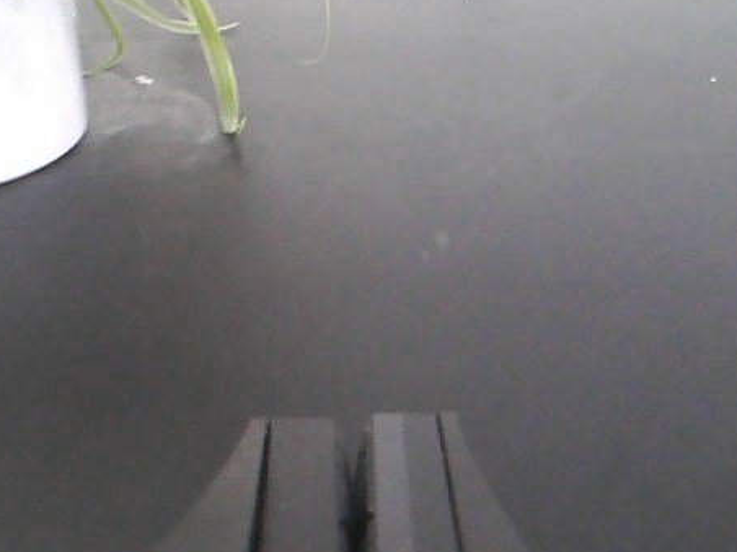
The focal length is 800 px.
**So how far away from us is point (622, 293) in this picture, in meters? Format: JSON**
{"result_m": 0.359}

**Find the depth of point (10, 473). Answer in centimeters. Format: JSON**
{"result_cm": 28.4}

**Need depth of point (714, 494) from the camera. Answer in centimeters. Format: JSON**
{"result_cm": 27.0}

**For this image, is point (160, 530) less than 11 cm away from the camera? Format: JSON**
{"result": false}

